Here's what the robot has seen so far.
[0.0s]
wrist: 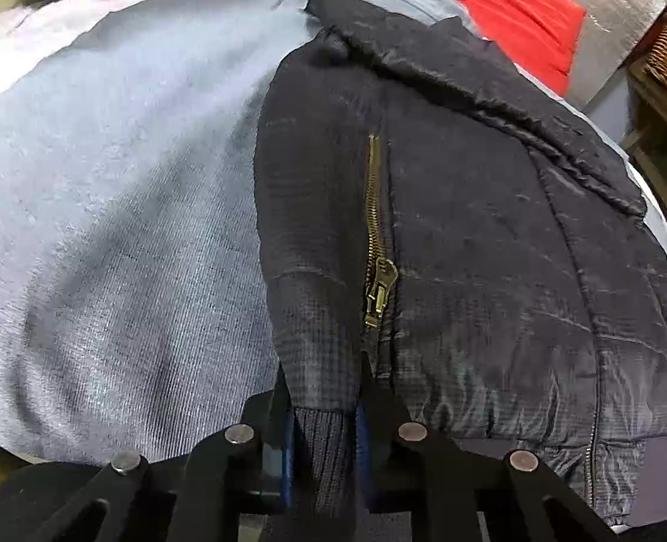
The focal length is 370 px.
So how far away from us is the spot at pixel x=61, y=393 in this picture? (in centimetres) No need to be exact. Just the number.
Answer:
11
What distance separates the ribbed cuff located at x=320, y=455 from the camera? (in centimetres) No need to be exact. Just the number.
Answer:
9
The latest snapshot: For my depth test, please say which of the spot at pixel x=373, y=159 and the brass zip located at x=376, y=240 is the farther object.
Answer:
spot at pixel x=373, y=159
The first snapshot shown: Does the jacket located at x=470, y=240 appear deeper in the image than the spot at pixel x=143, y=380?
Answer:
Yep.
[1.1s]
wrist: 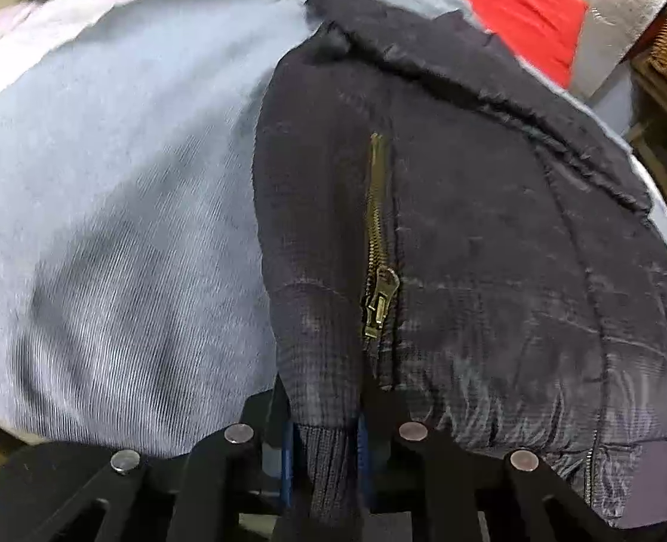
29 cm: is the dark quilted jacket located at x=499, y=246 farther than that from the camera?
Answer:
Nope.
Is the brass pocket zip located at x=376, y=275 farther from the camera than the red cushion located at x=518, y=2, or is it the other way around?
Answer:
red cushion
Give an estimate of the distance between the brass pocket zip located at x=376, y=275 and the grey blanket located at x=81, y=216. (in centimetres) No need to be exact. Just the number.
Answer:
14
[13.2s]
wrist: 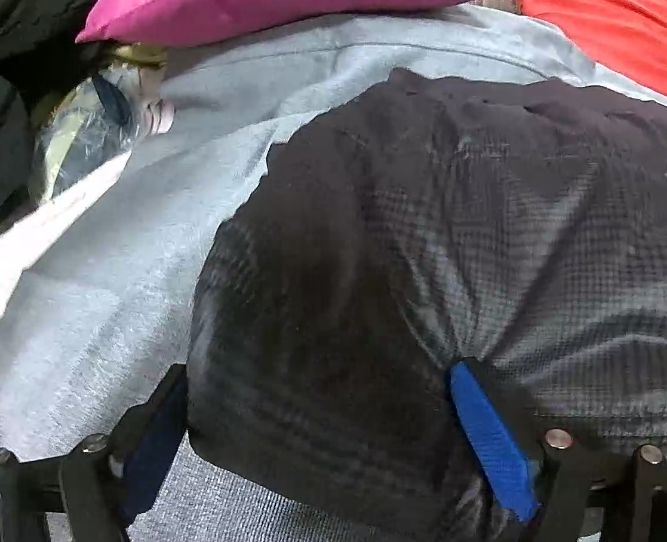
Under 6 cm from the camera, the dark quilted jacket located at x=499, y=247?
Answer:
Nope.
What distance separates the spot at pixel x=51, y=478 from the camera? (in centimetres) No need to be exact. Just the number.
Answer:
5
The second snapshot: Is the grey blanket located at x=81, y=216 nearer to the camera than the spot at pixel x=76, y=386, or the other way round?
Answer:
spot at pixel x=76, y=386
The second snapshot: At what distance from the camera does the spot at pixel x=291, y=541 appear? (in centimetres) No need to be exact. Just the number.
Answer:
7
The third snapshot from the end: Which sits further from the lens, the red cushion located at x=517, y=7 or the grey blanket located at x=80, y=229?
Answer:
red cushion
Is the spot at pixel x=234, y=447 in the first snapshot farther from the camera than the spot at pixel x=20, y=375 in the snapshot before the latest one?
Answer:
Nope.
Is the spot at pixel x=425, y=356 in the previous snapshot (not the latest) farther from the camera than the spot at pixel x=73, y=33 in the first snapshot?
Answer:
Nope.
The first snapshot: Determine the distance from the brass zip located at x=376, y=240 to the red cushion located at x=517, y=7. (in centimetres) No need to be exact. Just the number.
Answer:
90
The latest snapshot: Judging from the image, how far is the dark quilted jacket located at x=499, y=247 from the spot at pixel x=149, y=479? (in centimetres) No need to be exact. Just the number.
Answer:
13
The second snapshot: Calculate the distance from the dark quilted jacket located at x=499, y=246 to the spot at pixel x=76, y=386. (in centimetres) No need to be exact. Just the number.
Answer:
22
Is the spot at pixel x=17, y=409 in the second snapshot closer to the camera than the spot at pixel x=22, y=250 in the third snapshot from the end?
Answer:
Yep.
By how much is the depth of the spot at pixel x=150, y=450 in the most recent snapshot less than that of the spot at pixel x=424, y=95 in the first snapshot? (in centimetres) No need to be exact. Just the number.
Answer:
22
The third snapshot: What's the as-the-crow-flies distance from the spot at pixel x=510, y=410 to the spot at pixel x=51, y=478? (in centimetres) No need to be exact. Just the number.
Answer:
11
